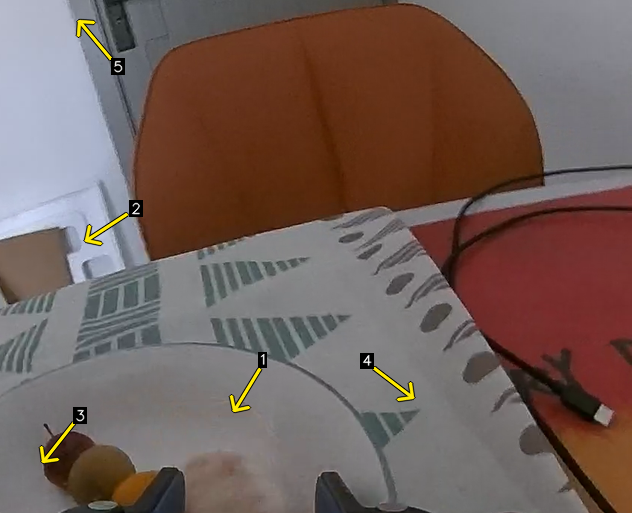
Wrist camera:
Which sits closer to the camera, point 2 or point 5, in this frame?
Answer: point 5
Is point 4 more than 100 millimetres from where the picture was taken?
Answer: yep
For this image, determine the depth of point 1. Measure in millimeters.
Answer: 210
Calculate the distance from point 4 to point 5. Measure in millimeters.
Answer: 1509
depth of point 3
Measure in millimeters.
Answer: 215
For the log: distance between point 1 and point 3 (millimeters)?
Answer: 94
